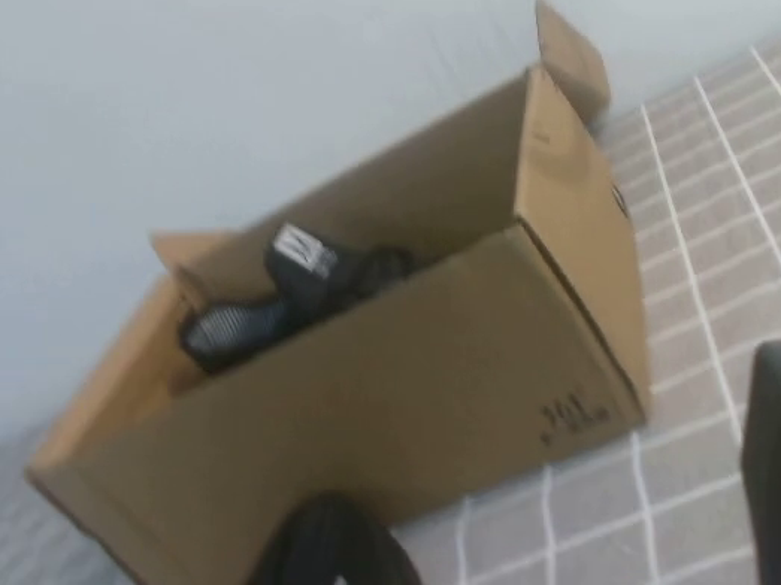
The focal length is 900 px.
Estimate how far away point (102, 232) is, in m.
0.870
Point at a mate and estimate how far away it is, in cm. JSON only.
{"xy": [285, 294], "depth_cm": 58.0}
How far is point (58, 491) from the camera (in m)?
0.492
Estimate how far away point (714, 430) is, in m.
0.409
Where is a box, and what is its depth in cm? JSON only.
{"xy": [450, 378], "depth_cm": 42.8}
